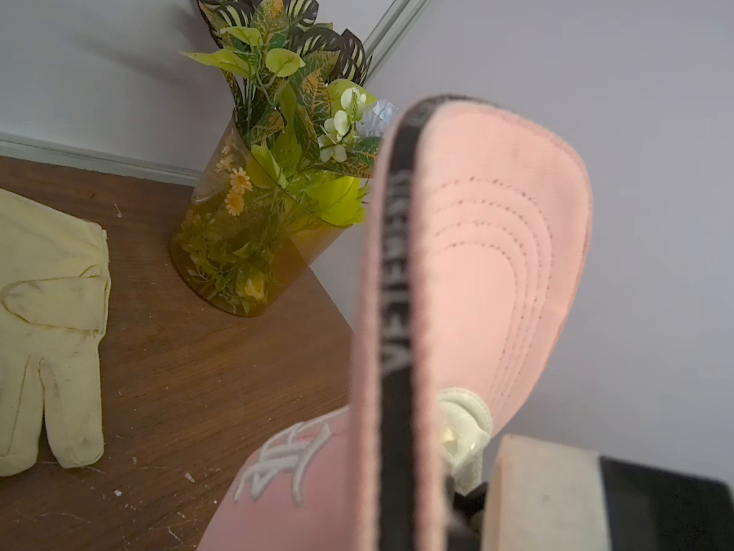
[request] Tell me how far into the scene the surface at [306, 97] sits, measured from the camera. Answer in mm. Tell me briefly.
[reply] 406 mm.
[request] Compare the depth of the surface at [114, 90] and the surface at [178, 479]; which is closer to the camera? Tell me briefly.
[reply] The surface at [178, 479] is closest.
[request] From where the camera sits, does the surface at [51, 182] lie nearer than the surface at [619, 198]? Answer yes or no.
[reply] Yes.
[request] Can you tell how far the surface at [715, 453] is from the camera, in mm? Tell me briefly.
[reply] The surface at [715, 453] sits about 502 mm away.
